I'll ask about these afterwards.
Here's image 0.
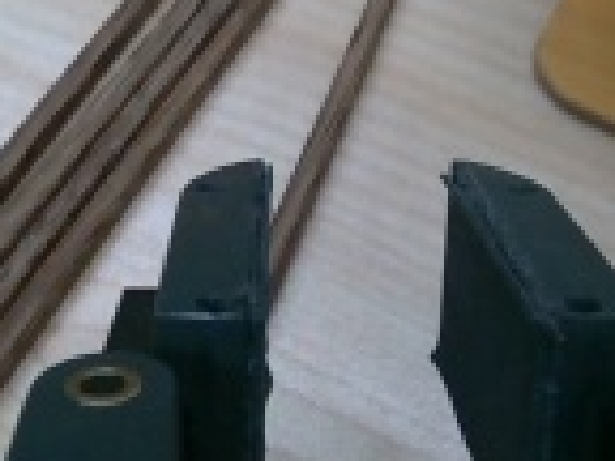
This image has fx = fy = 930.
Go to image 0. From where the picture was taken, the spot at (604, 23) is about 18.4cm away.
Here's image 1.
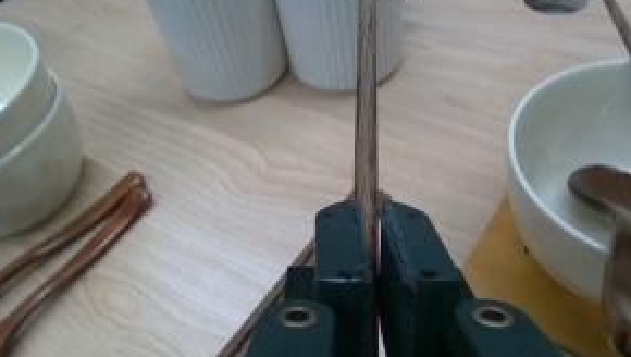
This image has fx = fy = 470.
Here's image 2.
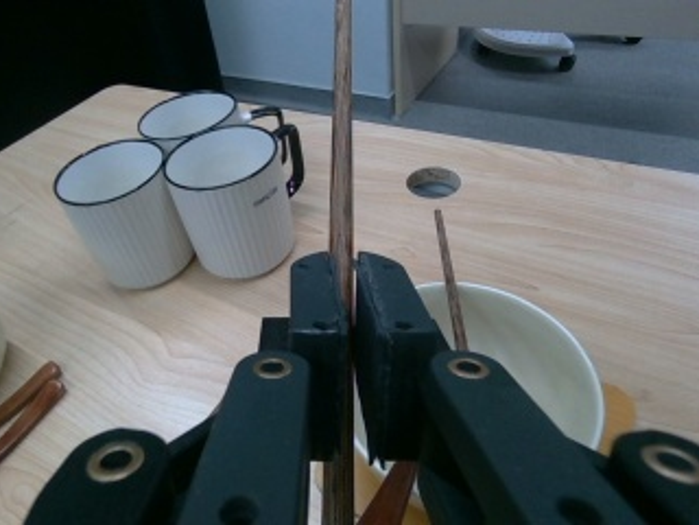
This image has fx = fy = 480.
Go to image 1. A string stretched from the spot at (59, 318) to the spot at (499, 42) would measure 34.8cm.
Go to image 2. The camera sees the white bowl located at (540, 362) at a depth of 26.0cm.
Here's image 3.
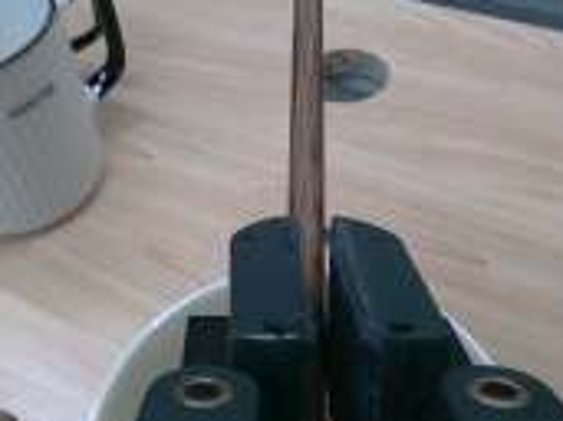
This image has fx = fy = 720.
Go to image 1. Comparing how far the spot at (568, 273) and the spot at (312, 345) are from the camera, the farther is the spot at (568, 273).
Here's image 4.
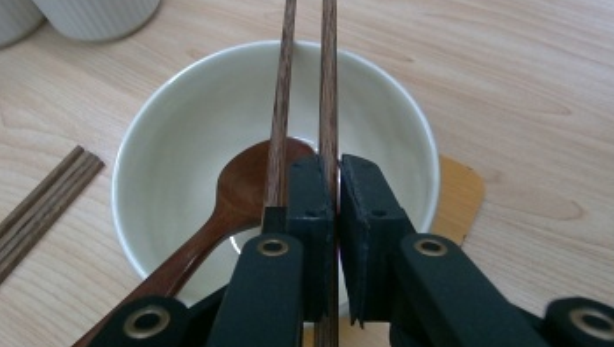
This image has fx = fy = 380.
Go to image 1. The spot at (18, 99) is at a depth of 24.9cm.
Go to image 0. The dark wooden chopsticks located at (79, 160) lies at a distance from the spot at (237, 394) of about 10.4cm.
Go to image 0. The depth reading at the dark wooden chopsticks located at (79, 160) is 16.9cm.
